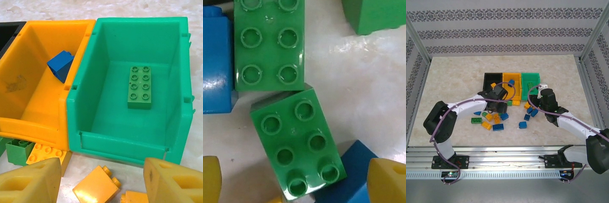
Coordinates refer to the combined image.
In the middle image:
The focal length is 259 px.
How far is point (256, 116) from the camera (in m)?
0.117
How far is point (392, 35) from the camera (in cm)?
14.1
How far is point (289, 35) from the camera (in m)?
0.115
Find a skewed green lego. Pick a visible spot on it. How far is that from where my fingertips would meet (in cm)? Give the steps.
Where the fingertips would meet: pixel (294, 170), depth ≈ 9.4 cm
Skewed green lego: pixel (297, 143), depth ≈ 11.9 cm
Forward = object depth - fingertip depth = 11.9 - 9.4 = 2.5 cm
Right of the fingertips ≈ 0.1 cm
Down from the fingertips ≈ -0.3 cm
Distance = √(forward² + right² + down²) = √(2.5² + 0.1² + (-0.3)²) = 2.5 cm
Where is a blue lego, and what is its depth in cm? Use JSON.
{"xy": [346, 199], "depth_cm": 11.6}
